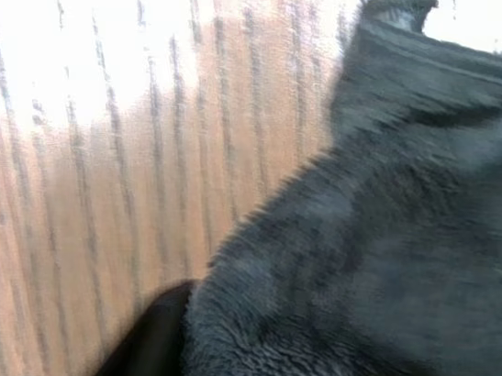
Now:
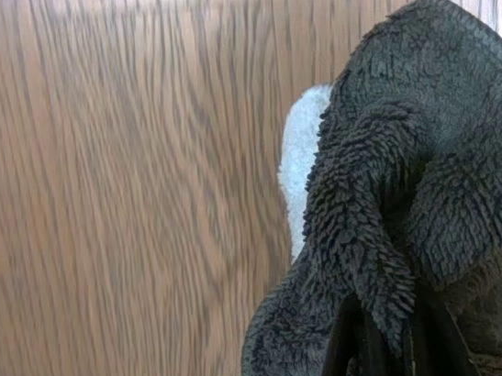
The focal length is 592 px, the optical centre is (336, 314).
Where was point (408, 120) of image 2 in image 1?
moved
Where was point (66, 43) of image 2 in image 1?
out of view
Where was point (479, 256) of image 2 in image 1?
moved
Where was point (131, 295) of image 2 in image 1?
out of view
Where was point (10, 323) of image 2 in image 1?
out of view
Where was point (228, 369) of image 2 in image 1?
out of view
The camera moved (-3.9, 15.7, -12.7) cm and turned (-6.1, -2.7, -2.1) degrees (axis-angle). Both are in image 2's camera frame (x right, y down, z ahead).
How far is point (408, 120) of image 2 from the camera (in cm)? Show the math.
Same point in image 1: it moved, so can't triangulate
Estimated depth: about 12.9 cm
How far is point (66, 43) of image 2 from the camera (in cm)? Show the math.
Same point in image 1: out of view, so can't triangulate
Estimated depth: about 32.5 cm
